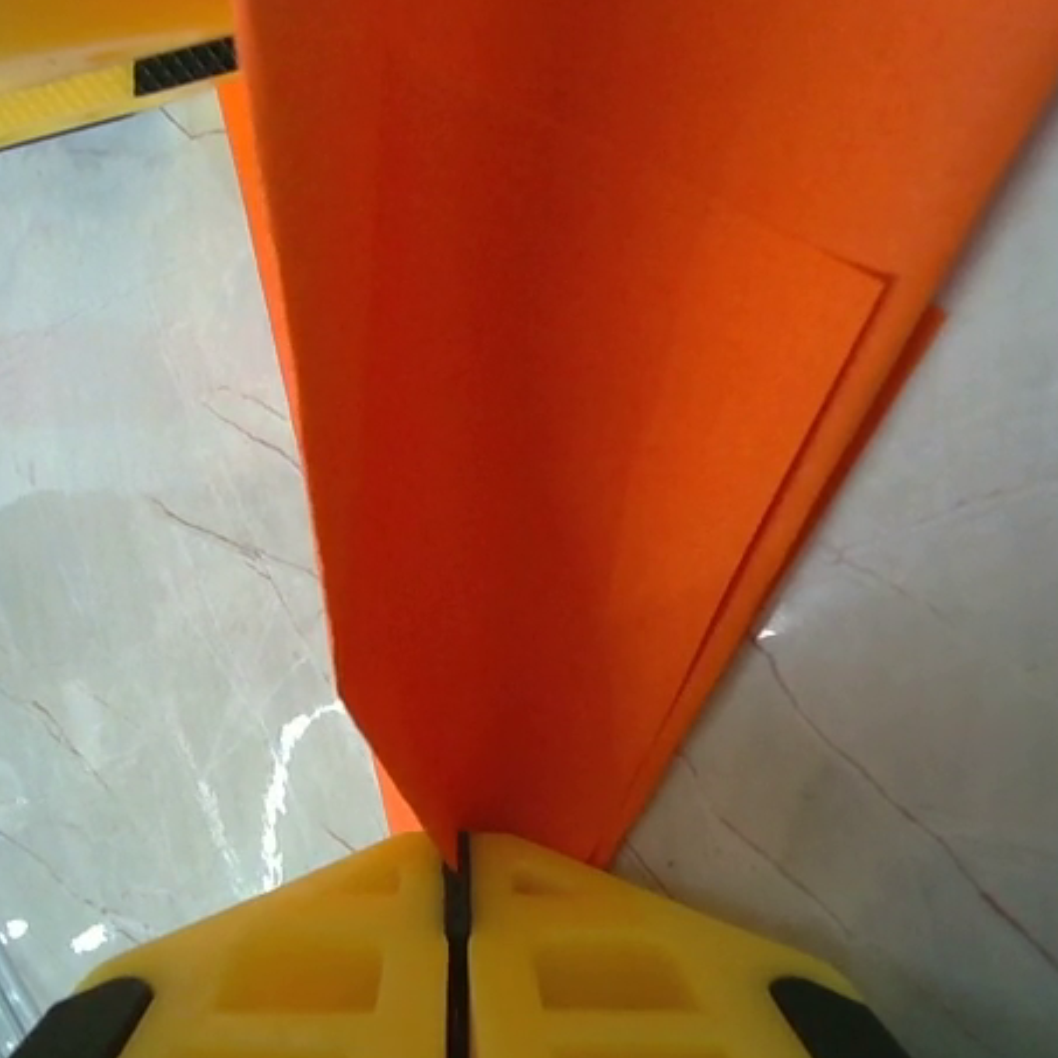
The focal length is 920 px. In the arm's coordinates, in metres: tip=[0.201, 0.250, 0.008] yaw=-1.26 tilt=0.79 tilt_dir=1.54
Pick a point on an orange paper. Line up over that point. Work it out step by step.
Orange paper: pixel (615, 241)
Where the gripper would land: (482, 869)
Error right in the picture ≈ 0.017 m
Error up in the picture ≈ 0.061 m
Picture right, in the arm's axes = (cos(yaw), sin(yaw)) = (cos(-1.26), sin(-1.26)) = (0.306, -0.952)
Picture up, in the arm's axes = (-sin(yaw), cos(yaw)) = (0.952, 0.306)
Move = error right × picture right + error up × picture up = 0.017 × (0.306, -0.952) + 0.061 × (0.952, 0.306) = (0.063, 0.002) m
New position = tip + move = (0.201, 0.250) + (0.063, 0.002) = (0.264, 0.252) m
Distance to move = √(0.063² + 0.002²) = 0.063 m
Lined up before the move (within 0.02 m)? 0.063 ≥ 0.02, so no
